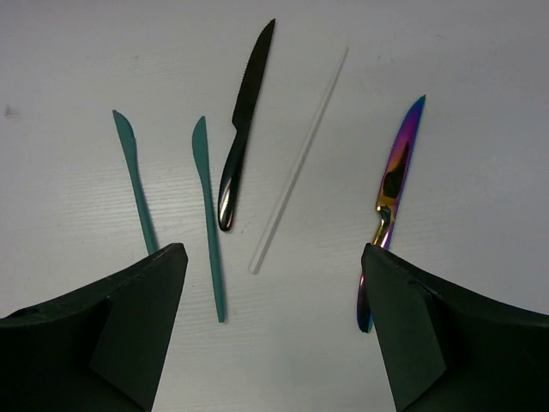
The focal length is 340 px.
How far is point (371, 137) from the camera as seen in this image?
0.995 ft

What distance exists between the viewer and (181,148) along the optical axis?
316 mm

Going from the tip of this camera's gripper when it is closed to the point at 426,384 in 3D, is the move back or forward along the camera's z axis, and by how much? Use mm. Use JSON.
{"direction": "back", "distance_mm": 64}

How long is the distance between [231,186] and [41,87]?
0.748 feet

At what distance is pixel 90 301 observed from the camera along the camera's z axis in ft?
0.274

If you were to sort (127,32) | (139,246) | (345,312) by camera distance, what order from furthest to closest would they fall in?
(127,32) > (139,246) > (345,312)

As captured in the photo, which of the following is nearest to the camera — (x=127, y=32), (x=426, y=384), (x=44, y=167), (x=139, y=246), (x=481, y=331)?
(x=481, y=331)

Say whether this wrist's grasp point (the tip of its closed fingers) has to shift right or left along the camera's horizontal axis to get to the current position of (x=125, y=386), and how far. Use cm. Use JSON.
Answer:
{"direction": "left", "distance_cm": 4.0}

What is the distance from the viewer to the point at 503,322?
0.061m

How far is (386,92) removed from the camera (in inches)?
12.23

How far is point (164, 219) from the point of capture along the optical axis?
30.4 cm

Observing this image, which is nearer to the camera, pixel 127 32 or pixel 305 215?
pixel 305 215

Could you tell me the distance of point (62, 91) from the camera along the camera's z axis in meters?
0.339

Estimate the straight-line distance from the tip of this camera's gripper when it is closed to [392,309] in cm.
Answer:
5.8

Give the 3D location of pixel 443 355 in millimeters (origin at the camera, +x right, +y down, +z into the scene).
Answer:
(39, 34, 76)

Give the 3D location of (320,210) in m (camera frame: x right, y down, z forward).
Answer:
(0.042, 0.005, 0.294)

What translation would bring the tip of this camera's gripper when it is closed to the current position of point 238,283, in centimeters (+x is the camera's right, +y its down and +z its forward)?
(-2.8, 4.6, 13.8)

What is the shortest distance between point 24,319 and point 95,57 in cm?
35.2

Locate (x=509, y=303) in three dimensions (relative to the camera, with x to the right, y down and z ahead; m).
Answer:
(0.191, 0.079, 0.267)

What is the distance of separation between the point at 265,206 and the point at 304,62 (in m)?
0.145

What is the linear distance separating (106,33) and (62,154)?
0.136 metres

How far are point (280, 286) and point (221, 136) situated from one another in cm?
14.6

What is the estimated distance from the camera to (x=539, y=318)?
6.6cm

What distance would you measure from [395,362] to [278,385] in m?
0.190

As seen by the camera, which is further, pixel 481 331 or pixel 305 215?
pixel 305 215

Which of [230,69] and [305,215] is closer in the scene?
[305,215]

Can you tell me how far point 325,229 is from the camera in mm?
291
